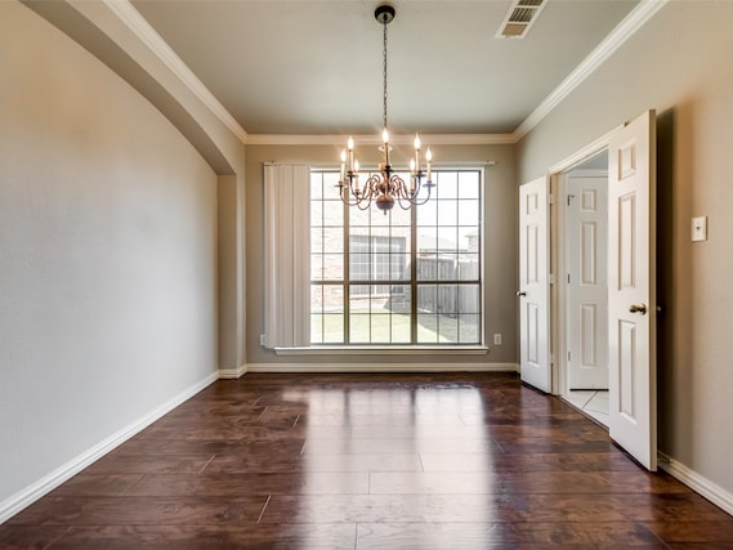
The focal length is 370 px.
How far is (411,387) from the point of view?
11.7ft

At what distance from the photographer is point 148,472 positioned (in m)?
2.13

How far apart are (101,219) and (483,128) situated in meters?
3.44

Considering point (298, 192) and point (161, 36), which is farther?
point (298, 192)

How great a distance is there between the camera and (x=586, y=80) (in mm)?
2690

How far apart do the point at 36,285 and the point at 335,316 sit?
9.05 ft

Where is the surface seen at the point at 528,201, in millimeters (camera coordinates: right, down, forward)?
(1613, -726, 3576)

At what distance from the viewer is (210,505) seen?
1.80m

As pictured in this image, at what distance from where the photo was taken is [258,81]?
298cm

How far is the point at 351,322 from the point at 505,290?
1796mm

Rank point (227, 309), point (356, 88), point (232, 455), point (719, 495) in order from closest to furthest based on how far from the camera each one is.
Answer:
point (719, 495)
point (232, 455)
point (356, 88)
point (227, 309)

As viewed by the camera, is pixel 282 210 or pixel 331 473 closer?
pixel 331 473

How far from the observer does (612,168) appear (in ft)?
7.42

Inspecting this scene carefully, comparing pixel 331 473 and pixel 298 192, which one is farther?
pixel 298 192

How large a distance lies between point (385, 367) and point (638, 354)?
2564 mm

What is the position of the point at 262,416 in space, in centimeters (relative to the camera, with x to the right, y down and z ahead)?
(-80, 110, 289)

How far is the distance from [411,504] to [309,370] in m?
2.57

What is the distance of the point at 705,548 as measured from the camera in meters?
1.42

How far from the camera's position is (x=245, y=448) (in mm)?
2360

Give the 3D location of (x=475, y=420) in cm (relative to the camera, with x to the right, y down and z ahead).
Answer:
(83, 109, 273)

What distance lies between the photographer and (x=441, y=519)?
5.36 ft

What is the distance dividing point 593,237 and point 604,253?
0.61 feet

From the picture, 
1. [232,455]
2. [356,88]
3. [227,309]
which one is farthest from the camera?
[227,309]
